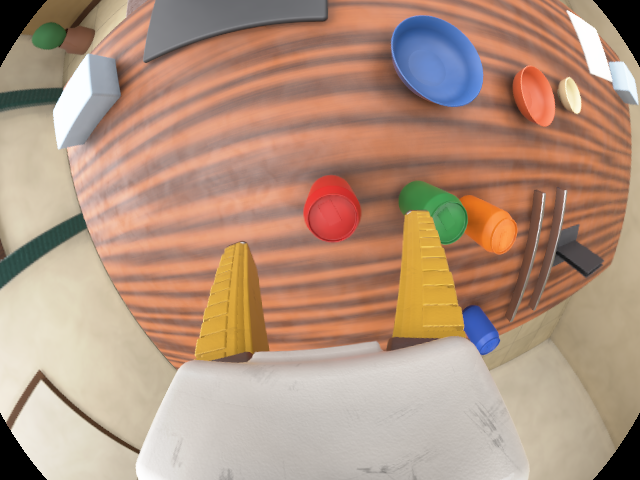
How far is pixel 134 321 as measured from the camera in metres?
1.613

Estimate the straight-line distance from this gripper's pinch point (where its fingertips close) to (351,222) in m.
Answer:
0.055

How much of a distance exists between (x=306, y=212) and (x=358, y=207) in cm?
5.2

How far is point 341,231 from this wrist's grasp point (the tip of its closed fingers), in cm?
5.2

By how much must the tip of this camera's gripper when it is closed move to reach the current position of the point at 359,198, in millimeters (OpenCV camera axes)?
(52, -61, 142)

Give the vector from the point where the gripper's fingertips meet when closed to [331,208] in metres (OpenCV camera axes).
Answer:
(0.006, -0.031, 0.038)

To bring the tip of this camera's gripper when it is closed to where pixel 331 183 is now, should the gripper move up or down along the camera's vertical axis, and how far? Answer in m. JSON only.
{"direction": "up", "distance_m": 0.060}

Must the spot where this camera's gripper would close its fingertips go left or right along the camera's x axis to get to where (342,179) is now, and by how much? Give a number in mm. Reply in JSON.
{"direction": "right", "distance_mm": 23}

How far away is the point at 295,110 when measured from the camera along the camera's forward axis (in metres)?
0.261

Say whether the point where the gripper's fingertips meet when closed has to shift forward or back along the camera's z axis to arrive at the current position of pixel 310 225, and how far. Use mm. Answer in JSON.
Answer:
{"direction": "forward", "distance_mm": 47}

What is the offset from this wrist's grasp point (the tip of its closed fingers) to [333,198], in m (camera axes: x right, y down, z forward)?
(0.007, -0.040, 0.035)

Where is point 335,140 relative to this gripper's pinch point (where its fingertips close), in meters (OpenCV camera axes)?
(0.016, -0.137, 0.109)

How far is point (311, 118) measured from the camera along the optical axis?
265 millimetres

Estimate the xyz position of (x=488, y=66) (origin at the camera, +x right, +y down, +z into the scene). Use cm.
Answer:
(27.8, -28.6, 20.1)

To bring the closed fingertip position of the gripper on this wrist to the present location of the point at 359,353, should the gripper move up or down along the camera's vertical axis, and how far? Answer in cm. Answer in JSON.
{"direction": "down", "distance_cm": 2.8}

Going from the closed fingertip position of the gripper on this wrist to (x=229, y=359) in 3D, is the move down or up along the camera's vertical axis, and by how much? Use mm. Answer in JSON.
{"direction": "down", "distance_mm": 37}

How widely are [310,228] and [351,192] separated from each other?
0.054 metres

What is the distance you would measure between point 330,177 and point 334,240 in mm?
89

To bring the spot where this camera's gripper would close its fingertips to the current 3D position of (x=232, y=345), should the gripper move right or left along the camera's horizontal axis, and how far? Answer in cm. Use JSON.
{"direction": "left", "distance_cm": 3.7}

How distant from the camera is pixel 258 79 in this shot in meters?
0.241
